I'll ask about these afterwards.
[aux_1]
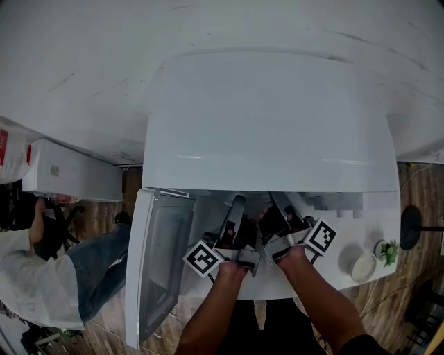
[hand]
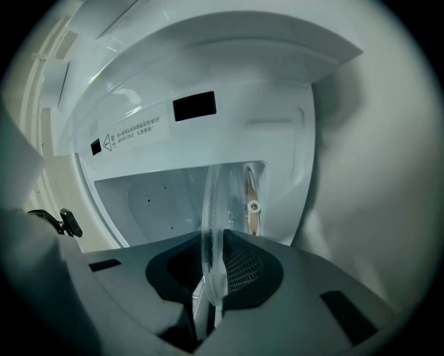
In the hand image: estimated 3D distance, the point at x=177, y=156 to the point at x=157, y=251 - 2.1 inches
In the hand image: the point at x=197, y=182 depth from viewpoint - 13.3 inches
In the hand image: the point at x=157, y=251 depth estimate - 1.7 inches
